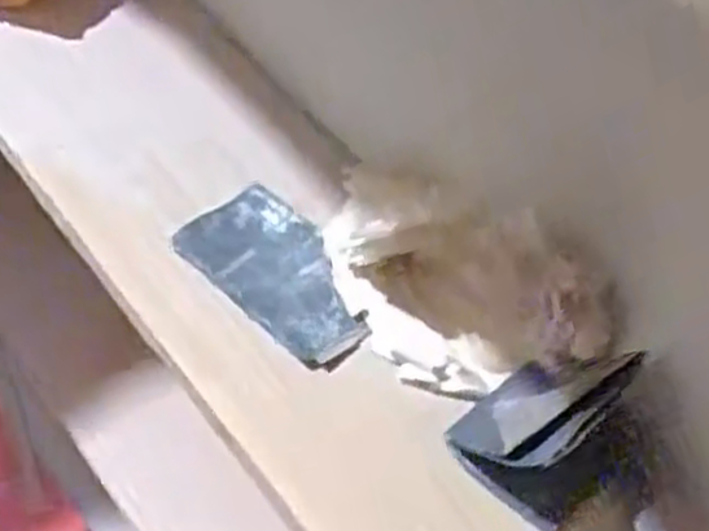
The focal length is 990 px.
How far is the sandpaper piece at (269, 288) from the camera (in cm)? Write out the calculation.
Endpoints: (209, 210), (359, 347)
Actual span ≈ 11.0 cm
Span in the image = √((359 - 209)² + (347 - 210)²) = 203 px
Depth = focal length × actual span / span in the image = 990 × 11.0 / 203 = 53.6 cm
